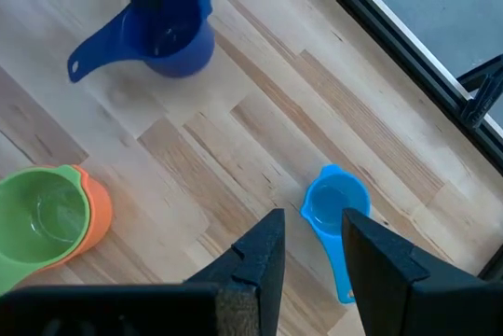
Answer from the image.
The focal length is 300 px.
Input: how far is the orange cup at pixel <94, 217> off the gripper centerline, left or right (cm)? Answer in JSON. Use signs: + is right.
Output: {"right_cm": -17.9}
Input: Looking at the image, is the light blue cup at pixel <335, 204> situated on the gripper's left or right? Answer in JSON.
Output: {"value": "right"}
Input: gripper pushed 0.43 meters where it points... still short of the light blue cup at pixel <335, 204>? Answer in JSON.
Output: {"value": false}
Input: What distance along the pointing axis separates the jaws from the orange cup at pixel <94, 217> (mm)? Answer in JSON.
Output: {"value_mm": 132}
